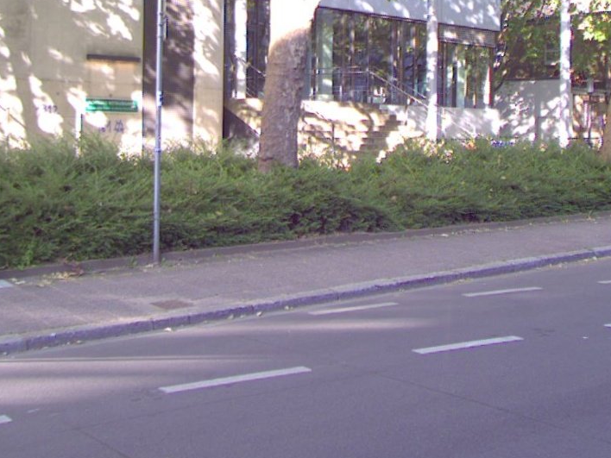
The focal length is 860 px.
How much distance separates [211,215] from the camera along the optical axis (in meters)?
10.1

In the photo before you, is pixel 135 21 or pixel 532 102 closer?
pixel 135 21

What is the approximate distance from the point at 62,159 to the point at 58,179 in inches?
36.8

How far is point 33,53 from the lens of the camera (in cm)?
1651

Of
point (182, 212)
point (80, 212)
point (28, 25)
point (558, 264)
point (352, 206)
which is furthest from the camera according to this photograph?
point (28, 25)

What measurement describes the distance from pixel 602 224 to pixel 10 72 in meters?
11.1

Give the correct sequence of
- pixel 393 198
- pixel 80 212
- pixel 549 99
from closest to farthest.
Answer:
pixel 80 212, pixel 393 198, pixel 549 99

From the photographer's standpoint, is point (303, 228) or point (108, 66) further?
point (108, 66)

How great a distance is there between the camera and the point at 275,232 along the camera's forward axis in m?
10.7

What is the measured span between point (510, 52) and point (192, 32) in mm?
28700

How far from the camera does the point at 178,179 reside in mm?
10561

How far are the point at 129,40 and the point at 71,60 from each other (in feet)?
4.64

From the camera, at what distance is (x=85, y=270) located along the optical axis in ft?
28.6

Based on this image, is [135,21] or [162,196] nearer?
[162,196]

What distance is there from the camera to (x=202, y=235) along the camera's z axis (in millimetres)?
9944

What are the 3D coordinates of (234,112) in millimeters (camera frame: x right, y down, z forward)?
(-1762, -2758, 20842)

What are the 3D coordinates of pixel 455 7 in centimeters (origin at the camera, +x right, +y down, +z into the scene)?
(573, -816, 3239)

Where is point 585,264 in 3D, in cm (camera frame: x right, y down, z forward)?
(347, 40, 1088)

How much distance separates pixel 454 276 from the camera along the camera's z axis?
32.0 ft

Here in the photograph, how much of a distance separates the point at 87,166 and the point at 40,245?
190 centimetres

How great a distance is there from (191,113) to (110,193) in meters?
9.75

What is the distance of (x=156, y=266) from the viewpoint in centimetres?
917

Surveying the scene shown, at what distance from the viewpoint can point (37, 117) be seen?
16735mm
